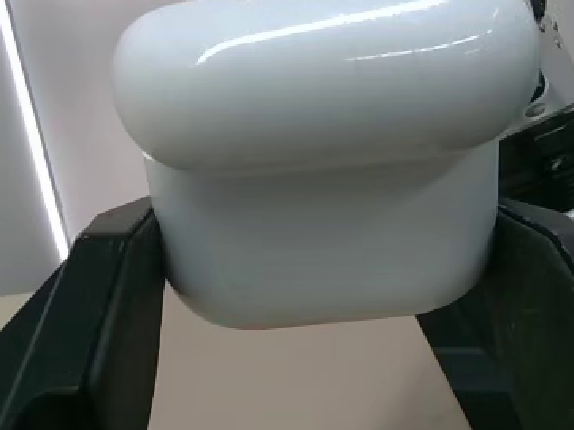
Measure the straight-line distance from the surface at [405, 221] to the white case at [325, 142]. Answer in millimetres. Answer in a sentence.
The segment joining the surface at [405, 221] and the white case at [325, 142] has a length of 20 mm.
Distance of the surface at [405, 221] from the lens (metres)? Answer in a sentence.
The depth of the surface at [405, 221] is 0.087 m.
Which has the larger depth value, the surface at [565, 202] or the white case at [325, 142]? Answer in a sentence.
Of the surface at [565, 202] and the white case at [325, 142], the more distant from the viewpoint is the surface at [565, 202].
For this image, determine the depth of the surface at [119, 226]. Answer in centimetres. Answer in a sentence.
The surface at [119, 226] appears at a camera distance of 8.7 cm.
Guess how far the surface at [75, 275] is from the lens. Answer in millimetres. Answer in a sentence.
In this image, the depth of the surface at [75, 275] is roughly 75 mm.
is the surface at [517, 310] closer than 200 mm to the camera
Yes
